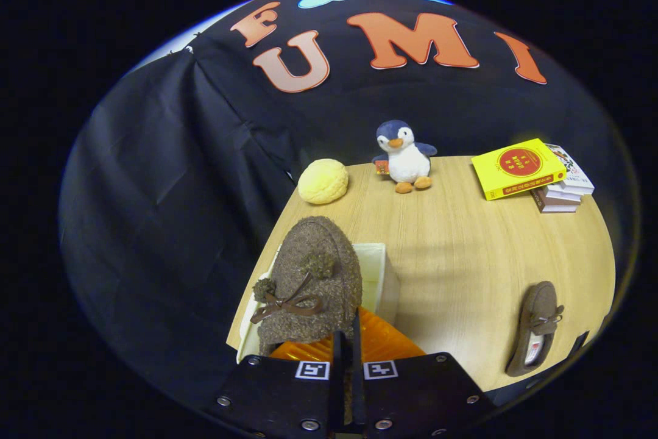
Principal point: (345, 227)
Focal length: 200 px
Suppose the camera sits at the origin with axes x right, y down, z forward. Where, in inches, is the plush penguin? (6.7, -9.0, 19.2)
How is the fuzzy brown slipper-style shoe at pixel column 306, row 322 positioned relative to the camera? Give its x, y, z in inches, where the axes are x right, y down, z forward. (-1.0, 2.6, 4.2)
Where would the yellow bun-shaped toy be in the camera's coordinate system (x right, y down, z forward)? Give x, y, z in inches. (-2.8, -5.7, 22.9)
